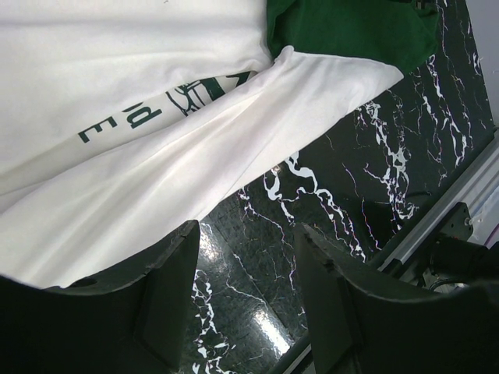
Laterally, the white cloth seen at (x=82, y=218) lies away from the gripper tips by 14 cm to the left.
The white cloth seen at (x=82, y=218) lies ahead of the gripper tips, along the gripper axis, by 6 cm.
